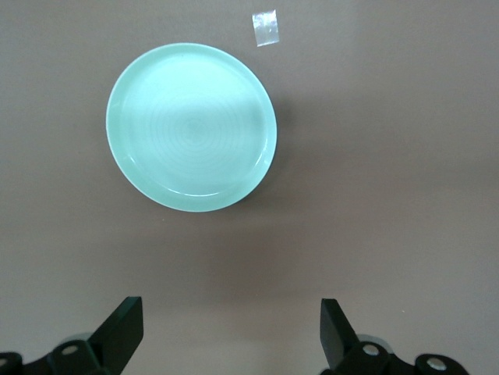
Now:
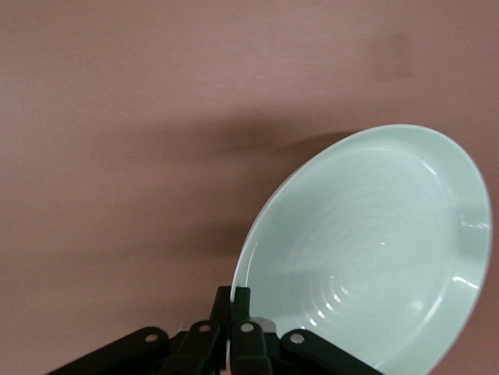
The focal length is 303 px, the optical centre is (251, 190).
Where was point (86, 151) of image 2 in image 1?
[53, 85]
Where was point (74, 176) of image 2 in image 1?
[44, 104]
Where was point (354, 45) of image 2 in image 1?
[240, 19]
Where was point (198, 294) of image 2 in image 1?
[139, 197]
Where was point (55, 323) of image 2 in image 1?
[30, 222]
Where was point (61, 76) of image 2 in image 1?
[32, 26]
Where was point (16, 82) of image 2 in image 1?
out of view
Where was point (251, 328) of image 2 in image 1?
on the gripper
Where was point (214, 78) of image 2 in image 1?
[146, 36]
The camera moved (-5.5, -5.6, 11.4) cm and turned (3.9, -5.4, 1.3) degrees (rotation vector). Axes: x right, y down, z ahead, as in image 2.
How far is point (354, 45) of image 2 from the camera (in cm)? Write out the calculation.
Match in image 1: (240, 19)
Lens distortion: small
With the camera's turn undone = (240, 19) rotated by (-3.9, 5.4, -1.3) degrees = (265, 45)
Disparity in x = 265 - 354 = -89 px
Pixels from centre = 265 - 251 = 14 px
Depth = (focal length * move right - pixels from centre * move ahead) / disparity = (303 * (-5.5) - 14 * 11.4) / (-89) = (-1666.5 - 159.6) / (-89) = -1826.1 / (-89) = 20.5 cm
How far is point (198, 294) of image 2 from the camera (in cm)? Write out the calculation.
Match in image 1: (139, 197)
Lens distortion: small
With the camera's turn undone = (139, 197) rotated by (-3.9, 5.4, -1.3) degrees = (170, 219)
Disparity in y = 219 - 294 = -75 px
Pixels from centre = 219 - 190 = 29 px
Depth = (focal length * move down - pixels from centre * move ahead) / disparity = (303 * (-5.6) - 29 * 11.4) / (-75) = (-1696.8 - 330.6) / (-75) = -2027.4 / (-75) = 27.0 cm
